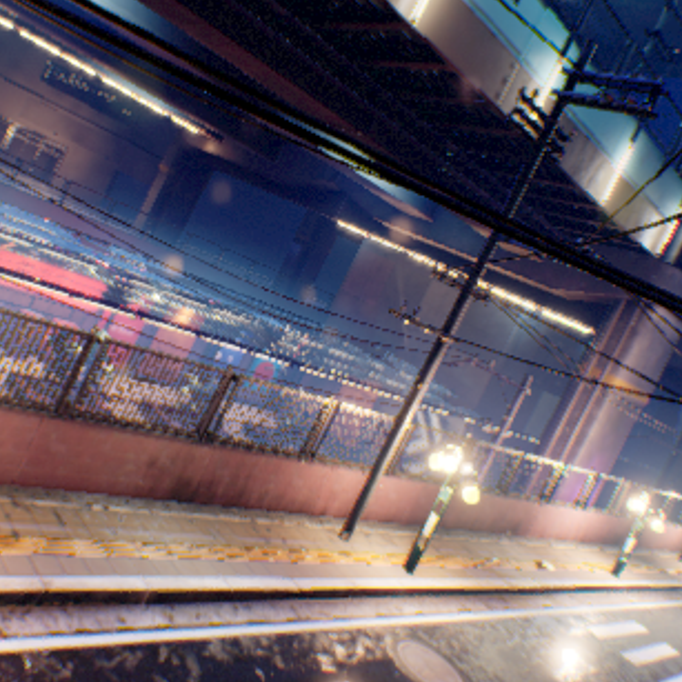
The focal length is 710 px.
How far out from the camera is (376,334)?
44.1 meters

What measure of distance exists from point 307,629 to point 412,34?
459 inches

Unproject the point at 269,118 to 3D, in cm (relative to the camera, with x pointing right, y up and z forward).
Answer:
(-28, 88, 267)

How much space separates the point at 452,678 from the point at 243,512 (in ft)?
12.9

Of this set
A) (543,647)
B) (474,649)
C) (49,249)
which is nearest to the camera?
(474,649)

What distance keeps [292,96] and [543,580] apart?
13.1 metres

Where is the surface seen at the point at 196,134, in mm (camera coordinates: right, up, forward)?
(-9230, 13205, 43022)

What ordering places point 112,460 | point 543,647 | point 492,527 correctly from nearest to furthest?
point 112,460
point 543,647
point 492,527

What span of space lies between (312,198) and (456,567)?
25.5 m

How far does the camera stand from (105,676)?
7.33m

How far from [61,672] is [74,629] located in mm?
657

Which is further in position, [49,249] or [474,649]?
[49,249]

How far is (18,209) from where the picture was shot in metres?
27.2

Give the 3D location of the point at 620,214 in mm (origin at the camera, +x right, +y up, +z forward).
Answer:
(8452, 4033, 22407)

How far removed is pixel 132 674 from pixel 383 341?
36569mm

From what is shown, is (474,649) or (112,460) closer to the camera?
(112,460)

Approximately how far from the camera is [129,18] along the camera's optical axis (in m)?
18.3

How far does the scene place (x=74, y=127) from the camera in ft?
166

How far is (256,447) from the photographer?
1196 centimetres

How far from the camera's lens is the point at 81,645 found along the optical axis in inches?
297

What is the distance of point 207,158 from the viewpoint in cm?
4414

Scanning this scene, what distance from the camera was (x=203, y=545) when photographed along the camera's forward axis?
34.3 ft

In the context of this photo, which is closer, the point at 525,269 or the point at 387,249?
the point at 525,269
